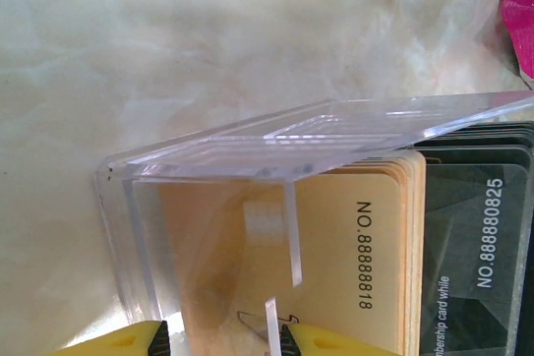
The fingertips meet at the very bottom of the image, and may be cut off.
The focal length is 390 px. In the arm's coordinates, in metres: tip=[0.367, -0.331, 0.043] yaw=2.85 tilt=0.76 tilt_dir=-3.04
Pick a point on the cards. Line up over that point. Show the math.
Cards: pixel (376, 246)
Spot straight below the gripper: (199, 325)
Offset right in the image ≈ 0.016 m
Offset up in the image ≈ 0.028 m
Image right, in the arm's axes = (cos(yaw), sin(yaw)) = (cos(2.85), sin(2.85)) = (-0.958, 0.287)
Image up, in the arm's axes = (-sin(yaw), cos(yaw)) = (-0.287, -0.958)
Move = offset right × image right + offset up × image up = 0.016 × (-0.958, 0.287) + 0.028 × (-0.287, -0.958) = (-0.023, -0.022) m
Goal = tip + move = (0.367, -0.331) + (-0.023, -0.022) = (0.344, -0.353) m
Distance to move = √((-0.023)² + (-0.022)²) = 0.032 m
Lined up before moving (within 0.02 m)? 0.032 ≥ 0.02, so no
